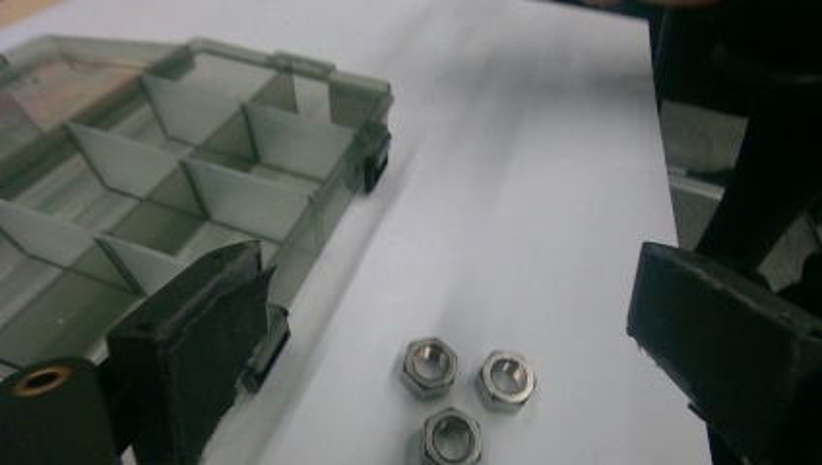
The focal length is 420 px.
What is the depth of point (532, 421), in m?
0.168
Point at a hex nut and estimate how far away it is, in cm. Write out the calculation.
Location: (429, 365)
Endpoints: (429, 338), (429, 398)
Size in the image = 398 - 338 = 60 px
Actual size ≈ 2.3 cm
Distance from the camera = focal length * actual size / size in the image = 420 * 2.3 / 60 = 16.1 cm
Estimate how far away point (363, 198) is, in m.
0.238
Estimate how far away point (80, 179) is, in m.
0.215
